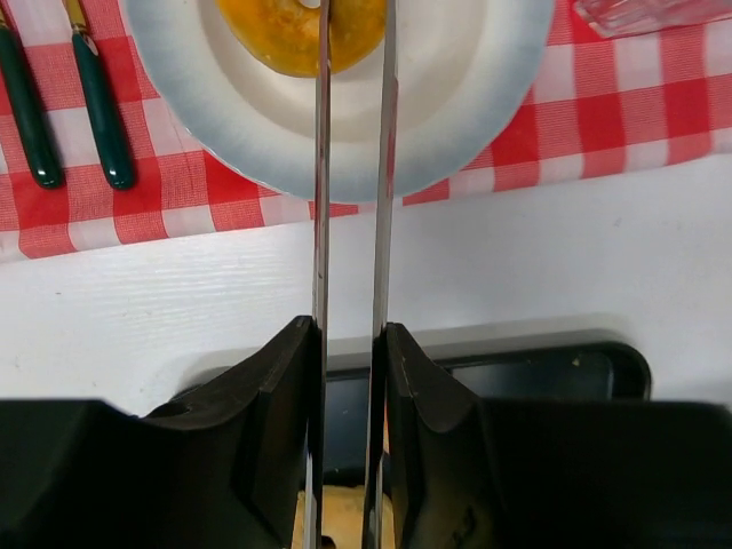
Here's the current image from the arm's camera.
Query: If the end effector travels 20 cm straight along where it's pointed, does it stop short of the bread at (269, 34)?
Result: no
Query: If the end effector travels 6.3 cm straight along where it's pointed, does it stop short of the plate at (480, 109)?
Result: yes
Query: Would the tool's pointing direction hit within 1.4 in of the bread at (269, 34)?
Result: no
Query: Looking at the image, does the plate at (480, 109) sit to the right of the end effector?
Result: yes
